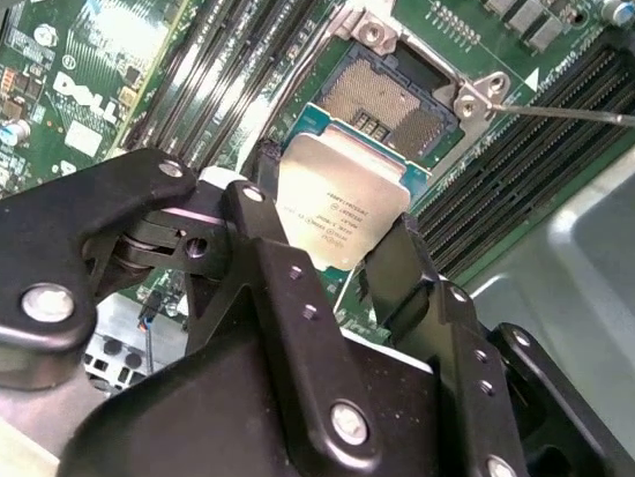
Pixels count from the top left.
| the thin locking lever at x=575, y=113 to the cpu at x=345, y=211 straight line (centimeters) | 7.6 |
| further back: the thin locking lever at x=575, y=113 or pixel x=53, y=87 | pixel x=53, y=87 |
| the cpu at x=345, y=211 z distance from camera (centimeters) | 15.1 |
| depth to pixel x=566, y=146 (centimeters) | 18.4 |
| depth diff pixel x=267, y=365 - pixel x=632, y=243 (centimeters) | -10.0 |
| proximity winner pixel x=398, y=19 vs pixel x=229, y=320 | pixel x=229, y=320 |
